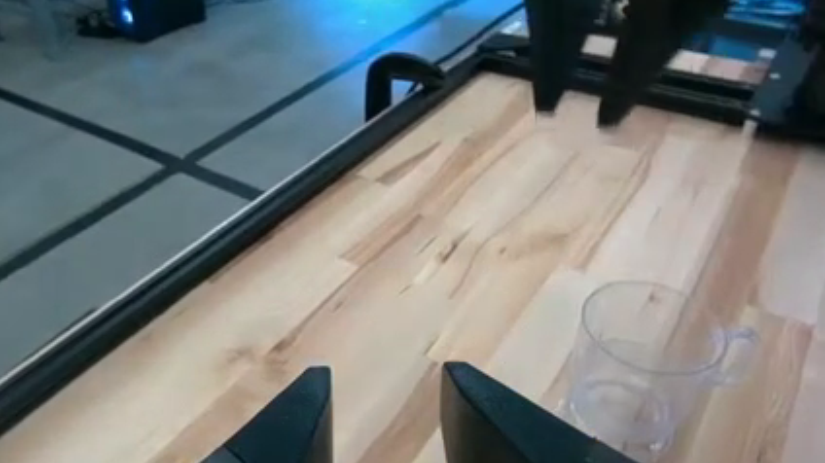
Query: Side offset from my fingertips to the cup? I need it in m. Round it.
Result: 0.22 m right
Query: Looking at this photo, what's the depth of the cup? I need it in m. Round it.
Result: approx. 0.43 m
